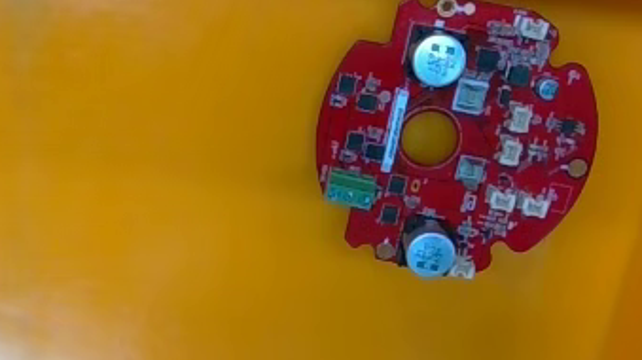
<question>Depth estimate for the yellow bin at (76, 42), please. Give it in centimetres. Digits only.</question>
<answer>23.6</answer>
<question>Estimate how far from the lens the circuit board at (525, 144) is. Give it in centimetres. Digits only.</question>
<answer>24.3</answer>
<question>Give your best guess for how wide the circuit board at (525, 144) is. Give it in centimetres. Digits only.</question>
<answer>9.1</answer>
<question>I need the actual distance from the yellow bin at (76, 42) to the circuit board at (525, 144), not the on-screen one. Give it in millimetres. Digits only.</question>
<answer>149</answer>
